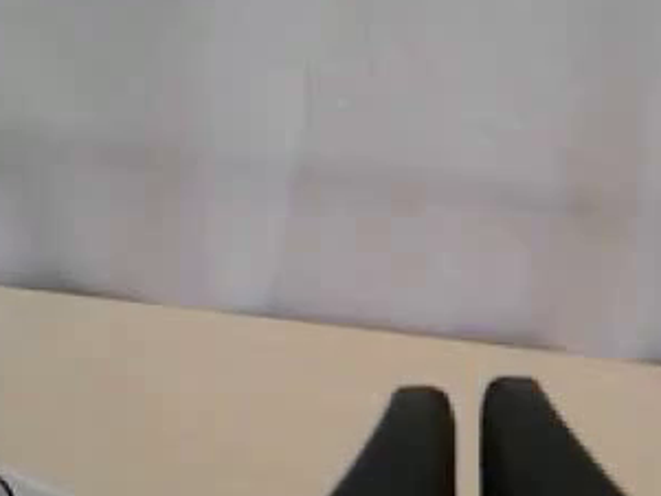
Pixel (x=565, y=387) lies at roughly 68.4 centimetres from the camera.
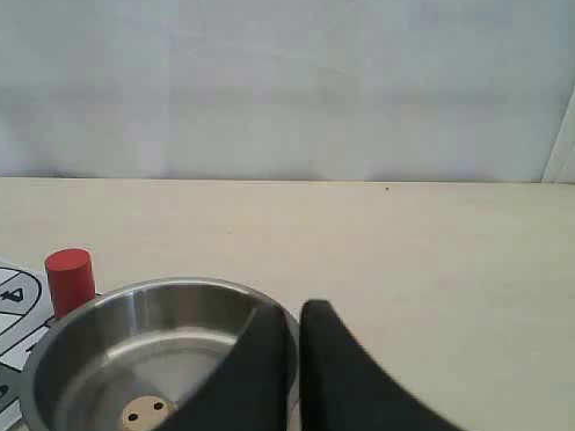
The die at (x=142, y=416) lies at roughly 33.8 centimetres from the camera.
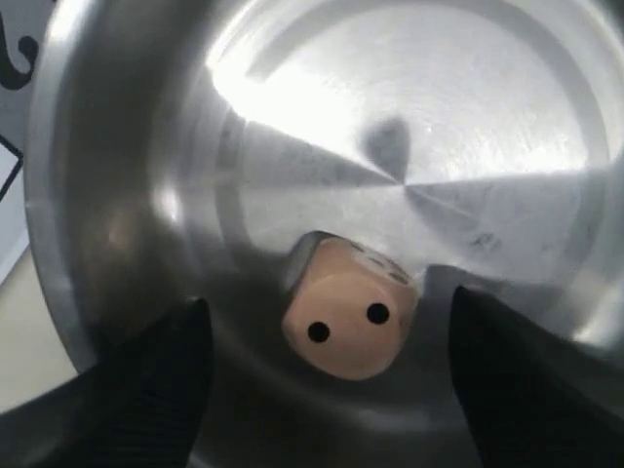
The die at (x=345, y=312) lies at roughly 11.9 centimetres from the camera.
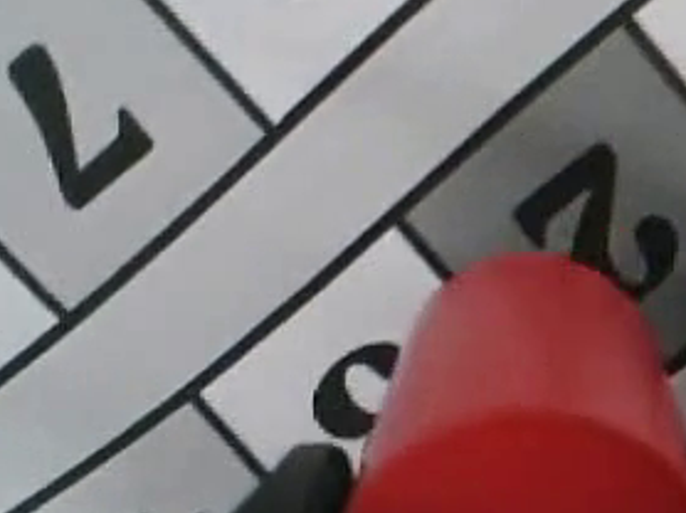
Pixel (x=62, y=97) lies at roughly 19.0 centimetres from the camera.
